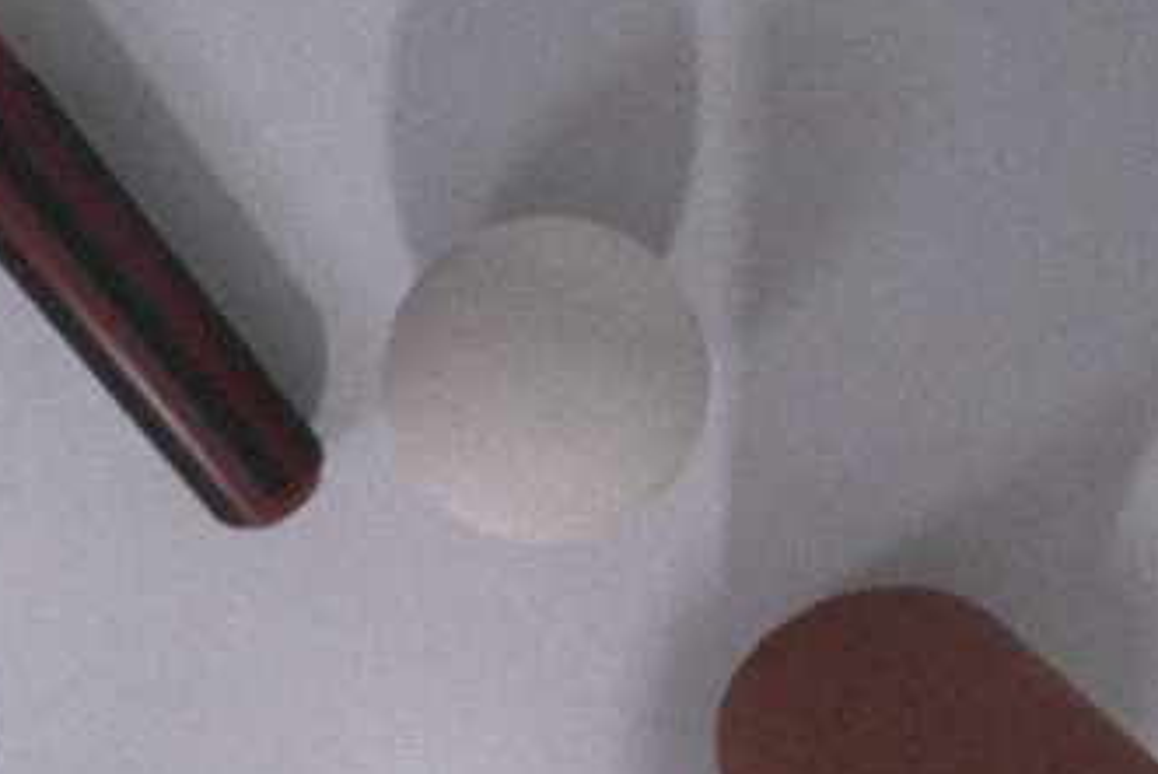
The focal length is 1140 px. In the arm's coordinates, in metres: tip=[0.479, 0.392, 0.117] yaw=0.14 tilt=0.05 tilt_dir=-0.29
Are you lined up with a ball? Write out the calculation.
Ball: at (547, 379)
Going straight down, the gripper lands at: (569, 461)
Gap right in the image ≈ -0.003 m
Gap up in the image ≈ 0.009 m
Image right, in the arm's axes = (cos(yaw), sin(yaw)) = (cos(0.14), sin(0.14)) = (0.990, 0.140)
Image up, in the arm's axes = (-sin(yaw), cos(yaw)) = (-0.140, 0.990)
Move = gap right · image right + gap up · image up = -0.003 · (0.990, 0.140) + 0.009 · (-0.140, 0.990) = (-0.004, 0.008) m
Goal = tip + move = (0.479, 0.392) + (-0.004, 0.008) = (0.475, 0.400) m
Distance to move = √((-0.004)² + 0.008²) = 0.009 m
Lined up (within 0.02 m)? 0.009 < 0.02, so yes
